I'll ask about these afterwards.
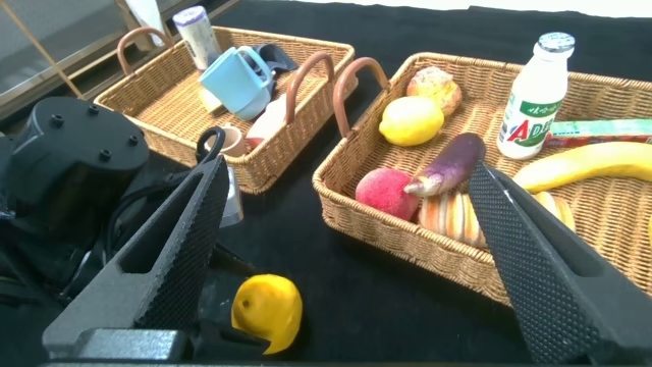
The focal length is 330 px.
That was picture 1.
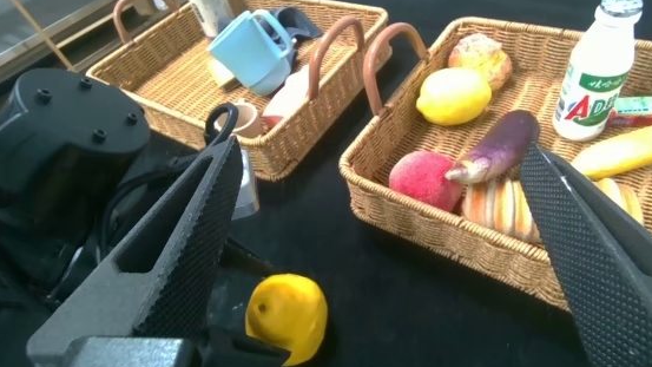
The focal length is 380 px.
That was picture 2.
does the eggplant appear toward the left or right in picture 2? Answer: right
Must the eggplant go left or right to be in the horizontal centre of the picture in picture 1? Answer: left
